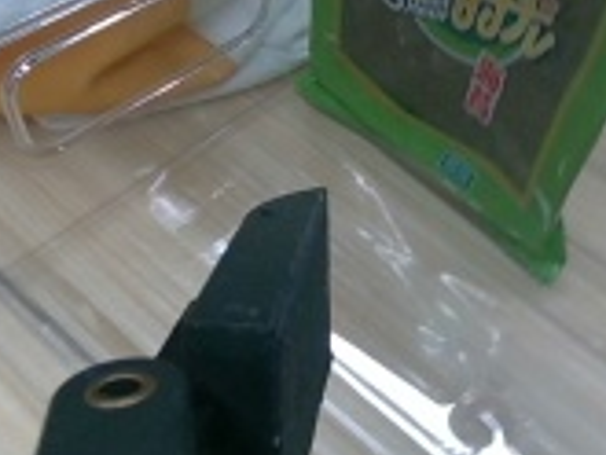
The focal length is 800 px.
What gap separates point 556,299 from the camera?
0.244 meters

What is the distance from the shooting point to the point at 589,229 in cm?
26.0

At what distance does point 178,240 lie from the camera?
0.254m

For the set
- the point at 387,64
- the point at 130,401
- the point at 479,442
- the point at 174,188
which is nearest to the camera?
the point at 130,401

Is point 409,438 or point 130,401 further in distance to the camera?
point 409,438

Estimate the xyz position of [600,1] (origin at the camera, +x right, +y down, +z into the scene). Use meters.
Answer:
(0.069, -0.052, 0.175)

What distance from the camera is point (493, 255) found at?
253 millimetres

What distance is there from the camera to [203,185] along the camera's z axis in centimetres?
26.8

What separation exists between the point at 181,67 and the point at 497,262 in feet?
0.400

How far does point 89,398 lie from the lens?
0.073 meters

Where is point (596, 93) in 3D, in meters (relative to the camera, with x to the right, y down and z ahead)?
(0.073, -0.033, 0.189)

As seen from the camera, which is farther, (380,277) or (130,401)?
(380,277)

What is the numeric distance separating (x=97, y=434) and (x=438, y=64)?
18.0 cm

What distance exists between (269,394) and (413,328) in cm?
16.9

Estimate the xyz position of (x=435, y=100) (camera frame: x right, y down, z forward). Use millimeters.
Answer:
(40, -38, 236)

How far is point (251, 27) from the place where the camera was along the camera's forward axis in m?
0.272

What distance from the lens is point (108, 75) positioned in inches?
10.25

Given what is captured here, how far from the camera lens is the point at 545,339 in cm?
23.5

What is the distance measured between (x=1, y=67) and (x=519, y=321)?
16.9 cm

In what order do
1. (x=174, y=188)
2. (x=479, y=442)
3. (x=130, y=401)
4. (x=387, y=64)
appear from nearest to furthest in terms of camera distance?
(x=130, y=401) < (x=479, y=442) < (x=387, y=64) < (x=174, y=188)

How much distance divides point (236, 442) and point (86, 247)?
18.7 centimetres

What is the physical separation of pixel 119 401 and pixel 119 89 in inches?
8.28

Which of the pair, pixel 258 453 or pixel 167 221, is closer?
pixel 258 453
